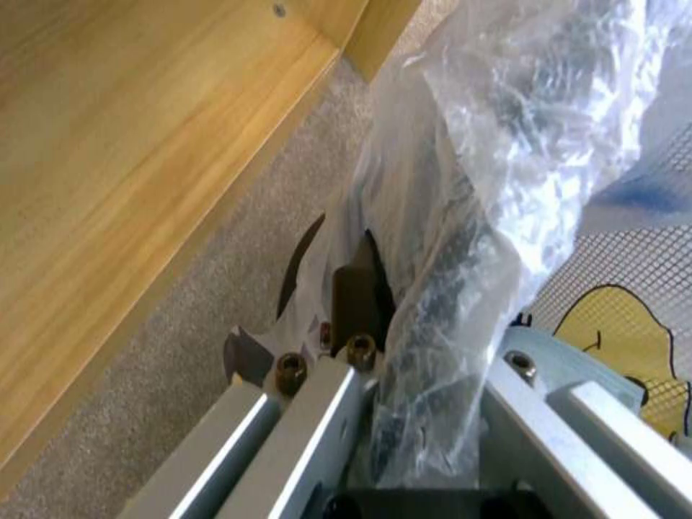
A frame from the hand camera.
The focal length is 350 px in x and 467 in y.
Is the spot at pixel x=80, y=329 or the spot at pixel x=389, y=200 the nearer one? Reply in plain English. Of the spot at pixel x=80, y=329 and the spot at pixel x=389, y=200, the camera is closer to the spot at pixel x=389, y=200.
Is the spot at pixel x=221, y=220 or the spot at pixel x=121, y=424 the nearer one? Reply in plain English. Of the spot at pixel x=221, y=220 and the spot at pixel x=121, y=424, the camera is closer to the spot at pixel x=121, y=424.
Is the spot at pixel x=284, y=44 or the spot at pixel x=27, y=28 the nearer one? Reply in plain English. Of the spot at pixel x=284, y=44 and the spot at pixel x=27, y=28, the camera is closer to the spot at pixel x=27, y=28.
what is distance of the spot at pixel x=24, y=234 to the camera
In millimeters, please. Reply in plain English. Relative to the camera, the spot at pixel x=24, y=234 sits at a depth of 254 mm.
